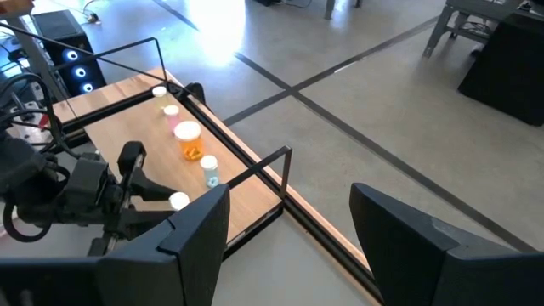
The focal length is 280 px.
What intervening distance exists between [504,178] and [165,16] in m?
3.351

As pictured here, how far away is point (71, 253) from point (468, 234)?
0.547 metres

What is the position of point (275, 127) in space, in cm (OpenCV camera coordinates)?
(3.3, -18.1, 188.8)

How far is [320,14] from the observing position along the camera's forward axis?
319.6 centimetres

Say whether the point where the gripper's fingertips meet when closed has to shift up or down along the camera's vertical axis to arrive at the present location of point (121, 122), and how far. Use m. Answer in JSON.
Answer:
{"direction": "up", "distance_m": 0.085}

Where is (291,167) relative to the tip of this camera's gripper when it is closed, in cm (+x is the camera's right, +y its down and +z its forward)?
(10.8, 5.9, 153.9)

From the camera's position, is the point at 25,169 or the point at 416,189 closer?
the point at 25,169

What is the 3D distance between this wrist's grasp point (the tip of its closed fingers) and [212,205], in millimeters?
38

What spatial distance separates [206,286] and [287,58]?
2602 millimetres

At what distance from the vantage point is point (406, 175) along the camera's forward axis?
1.636 m

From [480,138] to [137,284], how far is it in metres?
2.334

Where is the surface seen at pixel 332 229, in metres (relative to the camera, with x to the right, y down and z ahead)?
(0.104, 0.129, 0.469)

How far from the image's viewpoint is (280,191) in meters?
0.489

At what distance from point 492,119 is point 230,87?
196.2 centimetres

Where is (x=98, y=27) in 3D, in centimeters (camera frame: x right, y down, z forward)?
(-176.3, -128.8, 280.3)

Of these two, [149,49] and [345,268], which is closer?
[345,268]

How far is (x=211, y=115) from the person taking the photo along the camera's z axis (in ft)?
2.133

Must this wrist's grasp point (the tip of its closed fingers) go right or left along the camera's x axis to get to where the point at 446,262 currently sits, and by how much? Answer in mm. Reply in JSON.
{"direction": "right", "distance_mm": 29}

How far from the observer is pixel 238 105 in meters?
2.025

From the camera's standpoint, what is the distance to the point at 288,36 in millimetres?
2812

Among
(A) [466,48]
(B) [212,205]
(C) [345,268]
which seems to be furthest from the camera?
(A) [466,48]

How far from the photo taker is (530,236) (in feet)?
4.559

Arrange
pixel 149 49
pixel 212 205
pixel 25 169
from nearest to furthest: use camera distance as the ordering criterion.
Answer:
1. pixel 212 205
2. pixel 25 169
3. pixel 149 49

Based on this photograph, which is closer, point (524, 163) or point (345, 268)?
point (345, 268)

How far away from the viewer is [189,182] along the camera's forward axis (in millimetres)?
491

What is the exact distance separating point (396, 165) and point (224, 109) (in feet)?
3.951

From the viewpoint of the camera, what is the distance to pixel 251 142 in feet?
5.827
